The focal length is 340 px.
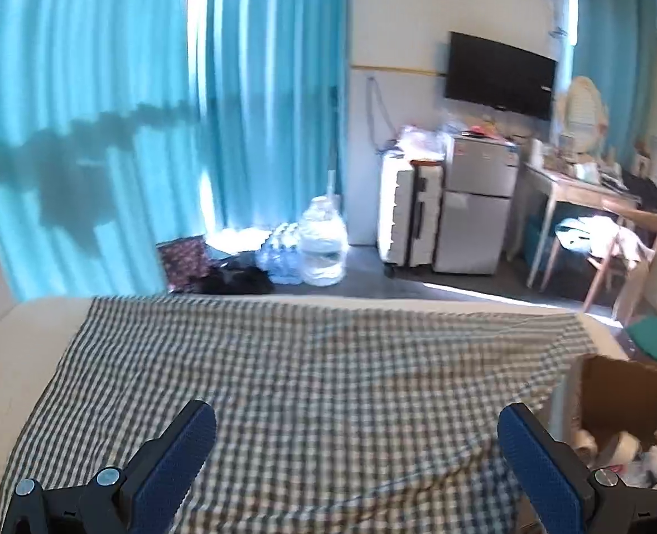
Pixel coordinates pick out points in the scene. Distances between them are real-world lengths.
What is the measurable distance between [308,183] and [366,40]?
0.988m

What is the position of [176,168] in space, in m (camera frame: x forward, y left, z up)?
(1.796, 0.879, 0.582)

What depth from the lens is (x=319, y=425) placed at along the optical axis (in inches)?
16.74

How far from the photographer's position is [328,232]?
5.575 ft

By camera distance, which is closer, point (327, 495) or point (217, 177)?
point (327, 495)

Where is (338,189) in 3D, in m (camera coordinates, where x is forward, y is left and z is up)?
(2.147, -0.057, 0.494)

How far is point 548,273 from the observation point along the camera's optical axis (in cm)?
169.2

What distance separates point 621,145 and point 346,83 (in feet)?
6.329

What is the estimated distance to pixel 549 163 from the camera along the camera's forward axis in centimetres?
166.3

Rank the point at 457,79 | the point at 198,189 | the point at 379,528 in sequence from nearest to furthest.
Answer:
1. the point at 379,528
2. the point at 457,79
3. the point at 198,189

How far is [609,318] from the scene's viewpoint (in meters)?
1.424

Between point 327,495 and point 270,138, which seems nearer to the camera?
point 327,495

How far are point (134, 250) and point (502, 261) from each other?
2127mm

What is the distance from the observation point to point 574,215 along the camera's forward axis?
1.606m

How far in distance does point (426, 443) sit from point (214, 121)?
2.143 meters

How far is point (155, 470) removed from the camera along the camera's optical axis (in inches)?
2.60

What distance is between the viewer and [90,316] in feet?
1.960

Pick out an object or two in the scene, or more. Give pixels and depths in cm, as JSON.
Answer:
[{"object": "checked cloth", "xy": [314, 371], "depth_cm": 51.1}, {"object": "box", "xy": [643, 404], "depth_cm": 29.8}]
